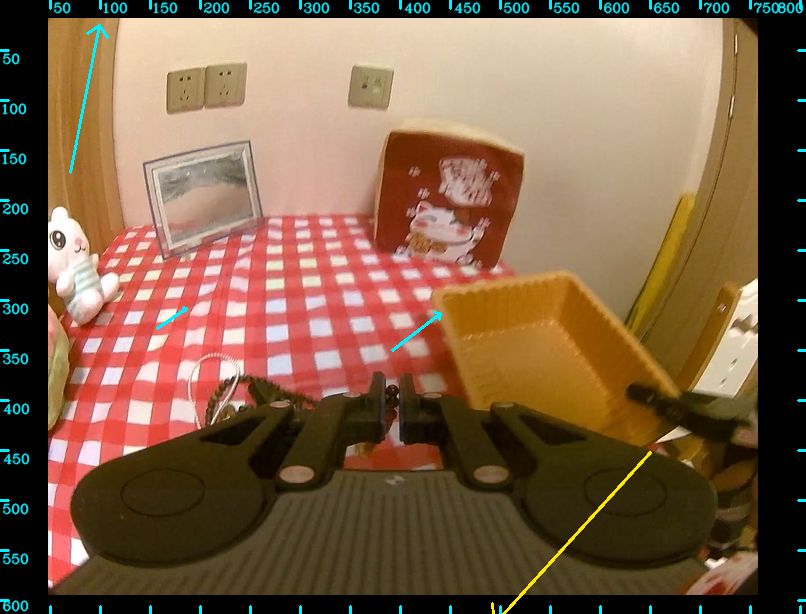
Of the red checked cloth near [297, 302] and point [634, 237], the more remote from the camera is point [634, 237].
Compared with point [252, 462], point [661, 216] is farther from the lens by 975 millimetres.
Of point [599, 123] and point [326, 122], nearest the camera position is point [326, 122].
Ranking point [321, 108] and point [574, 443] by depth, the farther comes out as point [321, 108].
